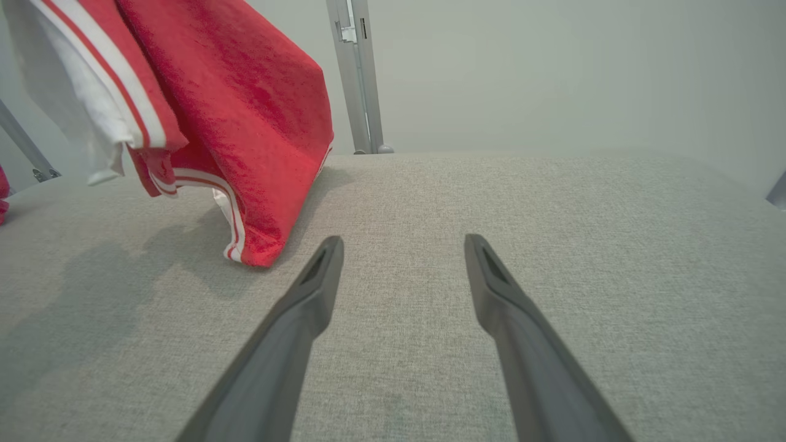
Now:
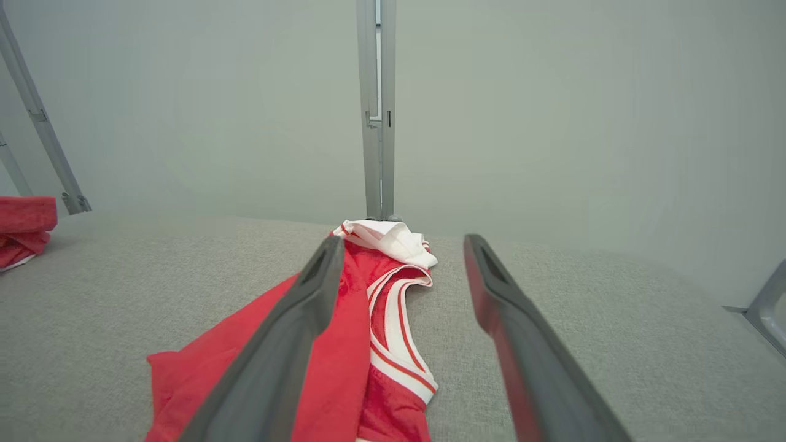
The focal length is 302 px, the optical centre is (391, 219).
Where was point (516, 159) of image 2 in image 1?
[512, 60]
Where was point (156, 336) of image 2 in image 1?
[127, 283]
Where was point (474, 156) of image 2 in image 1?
[466, 62]
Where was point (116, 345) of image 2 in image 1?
[84, 298]
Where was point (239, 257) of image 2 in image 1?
[212, 195]
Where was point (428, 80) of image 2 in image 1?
out of view
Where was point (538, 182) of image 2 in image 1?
[539, 85]
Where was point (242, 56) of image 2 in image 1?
out of view
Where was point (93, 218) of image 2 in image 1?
[58, 181]
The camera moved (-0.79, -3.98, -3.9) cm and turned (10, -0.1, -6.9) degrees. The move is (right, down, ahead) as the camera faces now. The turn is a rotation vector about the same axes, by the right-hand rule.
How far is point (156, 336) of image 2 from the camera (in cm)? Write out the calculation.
Same point in image 1: (127, 283)
Lens distortion: small
Corrected for the turn = (127, 283) rotated by (-10, 0.1, 6.9) degrees = (107, 306)
Parallax in x = 107 − 156 = -49 px
Pixels from centre = 107 − 391 = -284 px
Depth = (focal length × move right − pixels from centre × move ahead) ÷ parallax = (302 × (-0.79) − (-284) × (-3.9)) ÷ (-49) = (-238.58 − 1107.6) ÷ (-49) = -1346.18 ÷ (-49) = 27.5 cm
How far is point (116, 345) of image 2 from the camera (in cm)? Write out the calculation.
Same point in image 1: (84, 298)
Lens distortion: too large to triangulate
Estimated depth ≈ 25.9 cm
